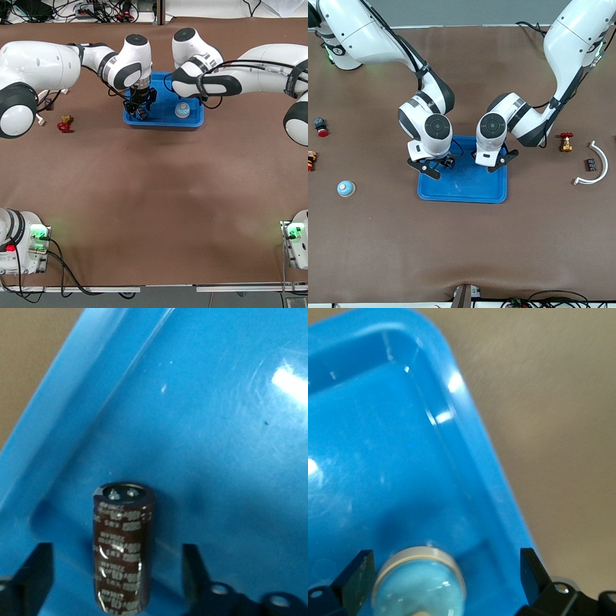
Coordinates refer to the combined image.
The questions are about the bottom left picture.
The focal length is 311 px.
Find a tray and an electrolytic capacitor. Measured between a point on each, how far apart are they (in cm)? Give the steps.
Tray: at (262, 456), depth ≈ 14.9 cm
Electrolytic capacitor: at (122, 552), depth ≈ 14.4 cm
Offset across the image ≈ 8.1 cm
Depth offset = 14.9 - 14.4 = 0.5 cm
Distance = sqrt(offset across the image^2 + depth offset^2) = sqrt(8.1^2 + 0.5^2) = 8.1 cm
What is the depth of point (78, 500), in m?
0.168
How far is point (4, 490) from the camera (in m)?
0.141
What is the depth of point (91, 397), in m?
0.138
